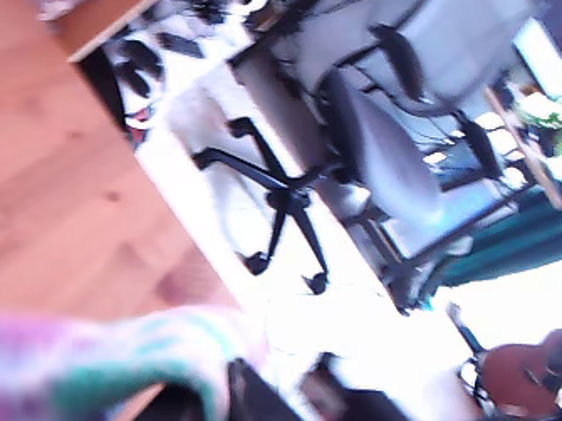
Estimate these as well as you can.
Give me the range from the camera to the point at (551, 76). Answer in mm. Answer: About 3213 millimeters.
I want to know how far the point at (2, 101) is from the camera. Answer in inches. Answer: It's roughly 22.7 inches from the lens.
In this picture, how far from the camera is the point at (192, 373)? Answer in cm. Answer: The depth is 11.3 centimeters.
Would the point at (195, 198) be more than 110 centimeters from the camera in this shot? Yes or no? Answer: Yes
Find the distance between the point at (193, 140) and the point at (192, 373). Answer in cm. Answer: About 230.0 centimeters, straight-line.
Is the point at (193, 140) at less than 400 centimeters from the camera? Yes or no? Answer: Yes
